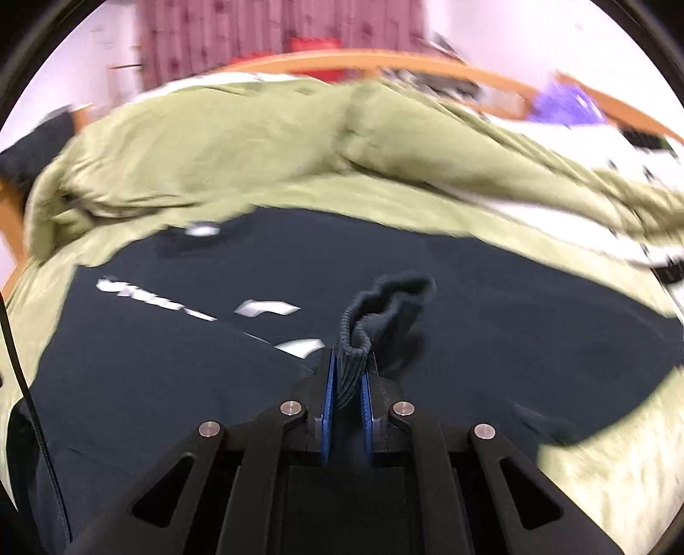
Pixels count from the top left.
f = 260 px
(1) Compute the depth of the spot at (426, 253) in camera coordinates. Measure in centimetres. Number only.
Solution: 26.7
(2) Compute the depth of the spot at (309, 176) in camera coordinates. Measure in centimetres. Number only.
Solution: 41.0
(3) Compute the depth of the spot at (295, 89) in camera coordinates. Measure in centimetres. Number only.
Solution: 46.7
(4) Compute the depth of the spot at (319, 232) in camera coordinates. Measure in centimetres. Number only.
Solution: 29.8
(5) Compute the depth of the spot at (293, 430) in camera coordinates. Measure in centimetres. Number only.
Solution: 7.2
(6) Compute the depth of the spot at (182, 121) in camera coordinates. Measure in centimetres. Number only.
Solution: 38.1
